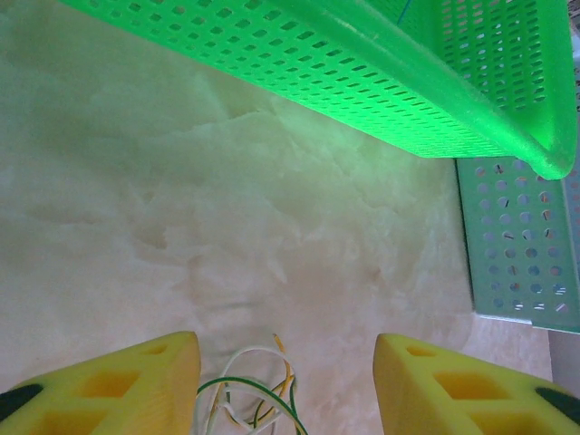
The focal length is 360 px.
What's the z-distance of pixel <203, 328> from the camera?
16.0 cm
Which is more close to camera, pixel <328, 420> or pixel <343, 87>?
pixel <343, 87>
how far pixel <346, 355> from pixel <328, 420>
3.8 cm
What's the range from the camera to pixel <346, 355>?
21.8 cm
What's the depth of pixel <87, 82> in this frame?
14.0 cm
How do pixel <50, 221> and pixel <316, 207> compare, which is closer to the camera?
pixel <50, 221>
